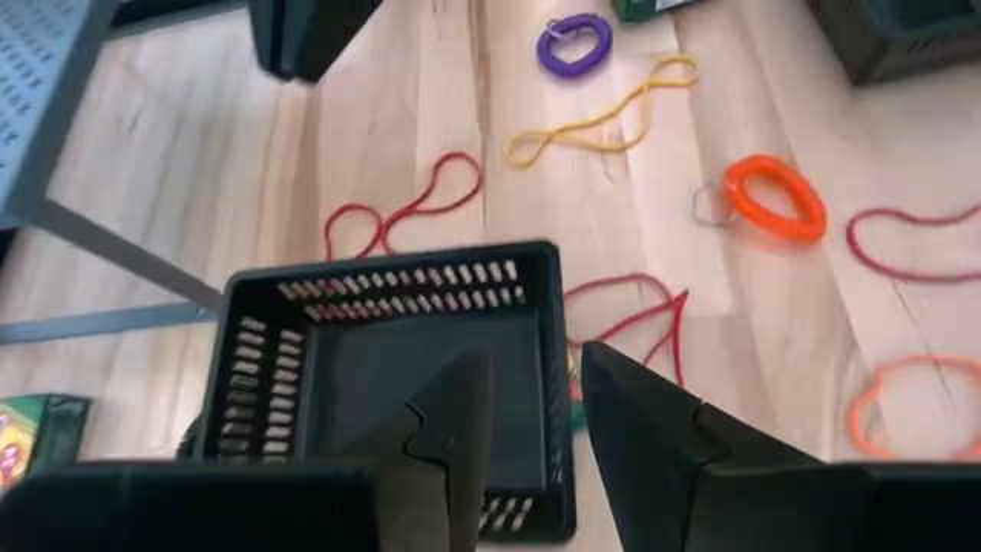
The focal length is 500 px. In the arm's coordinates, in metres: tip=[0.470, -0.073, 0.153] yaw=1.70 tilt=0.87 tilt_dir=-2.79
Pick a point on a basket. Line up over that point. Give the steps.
Basket: at (342, 330)
Spot straight below the gripper: (596, 465)
Offset right in the image ≈ -0.128 m
Offset up in the image ≈ 0.069 m
Image right, in the arm's axes = (cos(yaw), sin(yaw)) = (cos(1.70), sin(1.70)) = (-0.129, 0.992)
Image up, in the arm's axes = (-sin(yaw), cos(yaw)) = (-0.992, -0.129)
Move = offset right × image right + offset up × image up = -0.128 × (-0.129, 0.992) + 0.069 × (-0.992, -0.129) = (-0.052, -0.136) m
Goal = tip + move = (0.470, -0.073) + (-0.052, -0.136) = (0.418, -0.209) m
Distance to move = √((-0.052)² + (-0.136)²) = 0.146 m
Lined up to begin with (within 0.02 m)? 0.146 ≥ 0.02, so no
